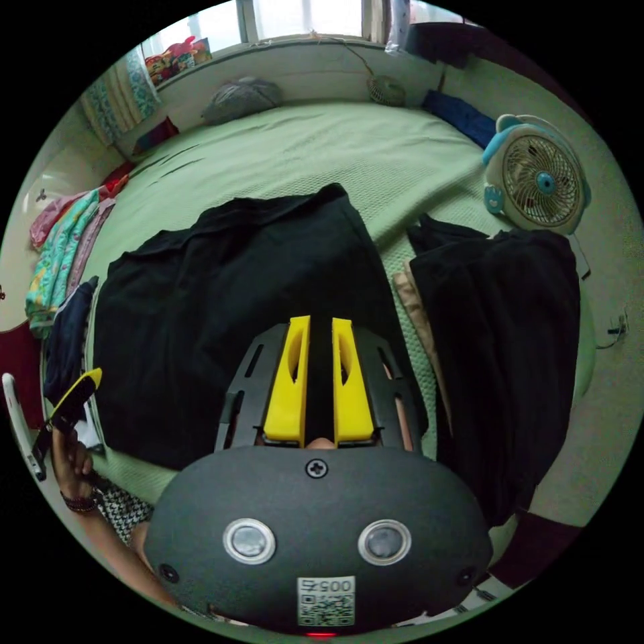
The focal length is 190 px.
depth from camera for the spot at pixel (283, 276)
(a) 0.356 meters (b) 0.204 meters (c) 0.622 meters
(b) 0.204 meters
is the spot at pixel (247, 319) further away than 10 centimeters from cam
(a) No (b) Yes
(b) Yes
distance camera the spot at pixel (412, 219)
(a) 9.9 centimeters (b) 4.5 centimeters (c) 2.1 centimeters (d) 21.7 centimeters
(d) 21.7 centimeters
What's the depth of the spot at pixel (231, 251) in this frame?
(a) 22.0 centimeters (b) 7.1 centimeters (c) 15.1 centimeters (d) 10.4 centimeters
(a) 22.0 centimeters
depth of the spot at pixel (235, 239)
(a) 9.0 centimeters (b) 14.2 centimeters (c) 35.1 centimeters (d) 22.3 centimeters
(d) 22.3 centimeters
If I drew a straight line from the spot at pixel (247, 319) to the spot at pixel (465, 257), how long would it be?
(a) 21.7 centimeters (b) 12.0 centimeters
(a) 21.7 centimeters
